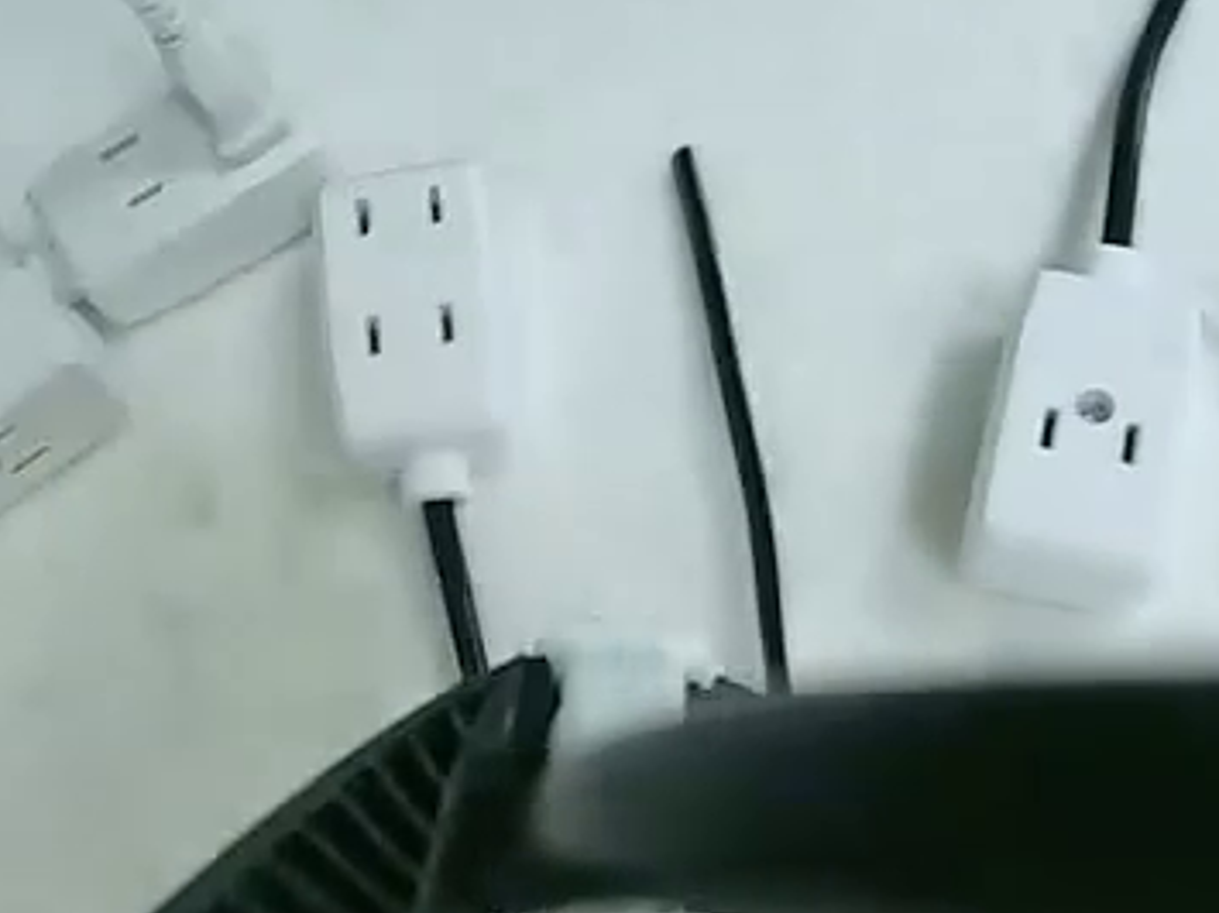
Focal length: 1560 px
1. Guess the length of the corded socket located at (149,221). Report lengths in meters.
0.046 meters
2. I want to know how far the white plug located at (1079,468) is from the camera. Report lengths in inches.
8.9 inches
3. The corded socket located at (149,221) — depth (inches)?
10.2 inches
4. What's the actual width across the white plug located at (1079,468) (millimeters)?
27 millimeters
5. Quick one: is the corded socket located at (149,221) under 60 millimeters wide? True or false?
true
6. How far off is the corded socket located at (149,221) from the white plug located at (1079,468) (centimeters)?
15.4 centimeters
